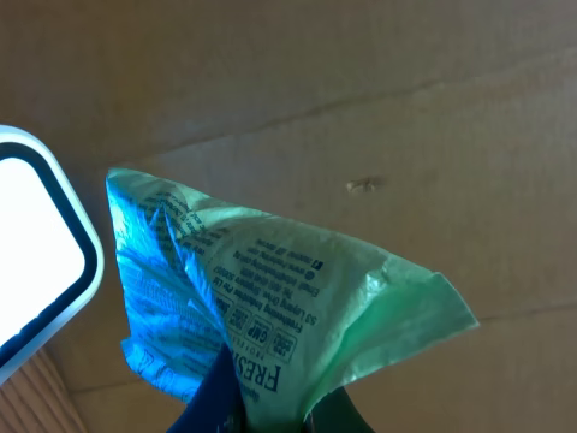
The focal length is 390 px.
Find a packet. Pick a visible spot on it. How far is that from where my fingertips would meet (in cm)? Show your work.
Where the fingertips would meet: at (277, 358), depth ≈ 9.5 cm
Packet: at (242, 278), depth ≈ 8.4 cm
Forward = object depth - fingertip depth = 8.4 - 9.5 = -1.1 cm
Right of the fingertips ≈ -0.7 cm
Down from the fingertips ≈ -2.1 cm
Distance = √(forward² + right² + down²) = √((-1.1)² + (-0.7)² + (-2.1)²) = 2.5 cm
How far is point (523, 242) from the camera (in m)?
0.221
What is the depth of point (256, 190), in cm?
23.1
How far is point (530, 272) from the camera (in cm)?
22.6
